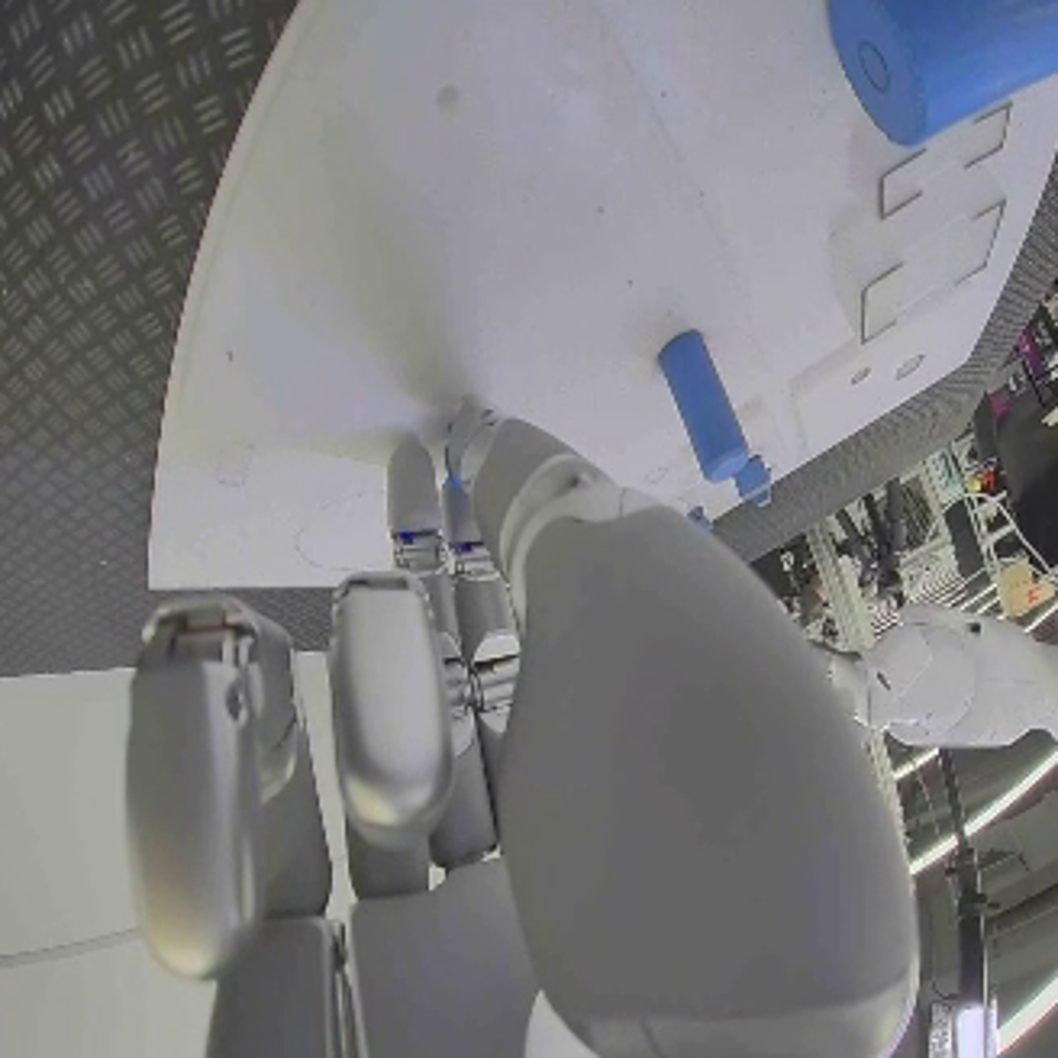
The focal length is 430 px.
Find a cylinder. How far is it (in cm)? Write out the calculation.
Location: (717, 443)
Edges: (676, 336), (732, 476)
Span in pixels = sqrt((732 - 676)^2 + (476 - 336)^2) = 151 px
Physical span: about 4.2 cm
Depth = focal length * physical span / span in pixels = 430 * 4.2 / 151 = 12.0 cm
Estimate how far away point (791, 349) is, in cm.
17.0
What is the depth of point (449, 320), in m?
0.10
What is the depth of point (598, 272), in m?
0.11
